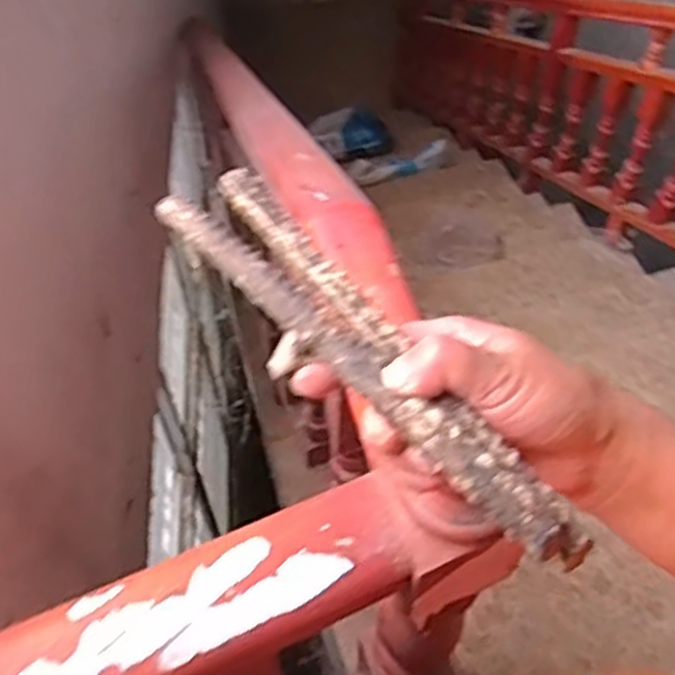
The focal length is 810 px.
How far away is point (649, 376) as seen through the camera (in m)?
1.76

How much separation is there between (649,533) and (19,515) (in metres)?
0.89

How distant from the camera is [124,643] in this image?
1.789 ft

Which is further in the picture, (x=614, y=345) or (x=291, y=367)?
(x=614, y=345)

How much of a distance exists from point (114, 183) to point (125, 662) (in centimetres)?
125.9

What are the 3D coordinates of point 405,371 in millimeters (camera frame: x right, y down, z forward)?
(29, 13, 335)

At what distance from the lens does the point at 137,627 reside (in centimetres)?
55.0

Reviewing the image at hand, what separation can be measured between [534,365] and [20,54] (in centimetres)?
121.8

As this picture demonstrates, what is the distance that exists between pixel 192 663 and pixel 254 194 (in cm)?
30.5

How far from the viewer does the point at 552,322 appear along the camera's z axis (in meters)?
2.15

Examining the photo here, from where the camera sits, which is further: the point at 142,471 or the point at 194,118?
the point at 194,118

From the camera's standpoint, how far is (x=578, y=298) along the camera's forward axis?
211.8 centimetres

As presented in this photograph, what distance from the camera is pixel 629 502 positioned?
14.11 inches

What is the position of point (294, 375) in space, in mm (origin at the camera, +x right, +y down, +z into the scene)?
(-18, 16, 373)

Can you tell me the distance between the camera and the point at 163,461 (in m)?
2.57

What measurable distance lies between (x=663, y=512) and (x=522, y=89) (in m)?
2.57

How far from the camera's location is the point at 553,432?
1.101ft

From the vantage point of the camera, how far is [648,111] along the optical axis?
194.5 centimetres

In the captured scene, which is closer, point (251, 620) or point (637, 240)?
point (251, 620)

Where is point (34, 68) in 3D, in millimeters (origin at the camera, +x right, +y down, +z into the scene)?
(-494, -443, 1346)

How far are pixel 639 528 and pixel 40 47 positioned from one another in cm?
134.3

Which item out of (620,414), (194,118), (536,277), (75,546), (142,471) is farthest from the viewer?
(194,118)

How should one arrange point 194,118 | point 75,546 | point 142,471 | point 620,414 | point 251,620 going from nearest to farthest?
1. point 620,414
2. point 251,620
3. point 75,546
4. point 142,471
5. point 194,118
